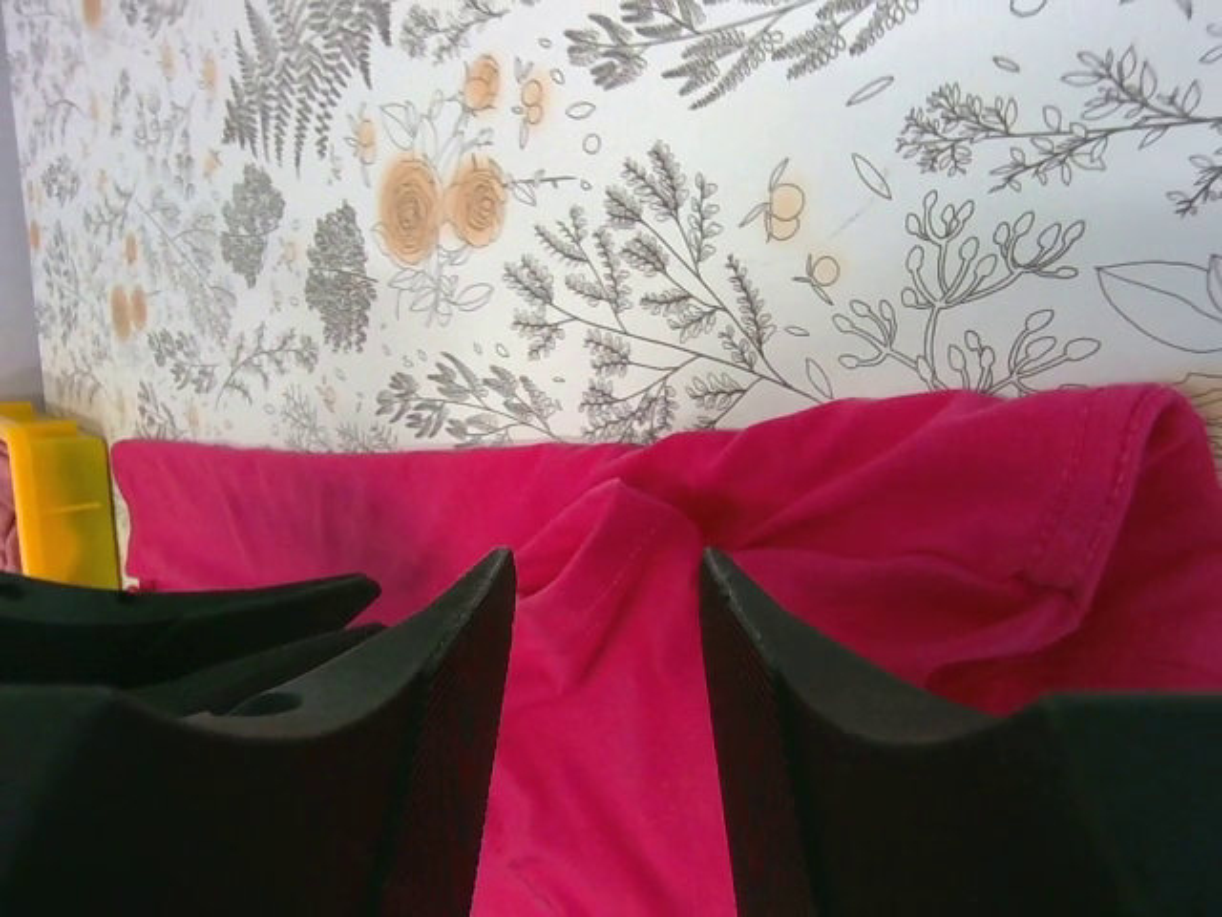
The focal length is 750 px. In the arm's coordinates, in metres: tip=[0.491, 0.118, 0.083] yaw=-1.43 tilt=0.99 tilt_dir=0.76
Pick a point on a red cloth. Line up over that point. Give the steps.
Red cloth: at (1012, 553)
Going straight down, the gripper lands at: (743, 525)
Offset right in the image: about 0.064 m
Offset up in the image: about 0.006 m (measured in the arm's xy plane; from this camera angle, the point appears below the landing spot)
Image right, in the arm's axes = (cos(yaw), sin(yaw)) = (cos(-1.43), sin(-1.43)) = (0.140, -0.990)
Image up, in the arm's axes = (-sin(yaw), cos(yaw)) = (0.990, 0.140)
Move = offset right * image right + offset up * image up = 0.064 * (0.140, -0.990) + 0.006 * (0.990, 0.140) = (0.015, -0.063) m
Target = tip + move = (0.491, 0.118) + (0.015, -0.063) = (0.506, 0.055) m
Length of the move = sqrt(0.015^2 + (-0.063)^2) = 0.065 m
Lined up before moving (within 0.02 m)? 0.065 >= 0.02, so no
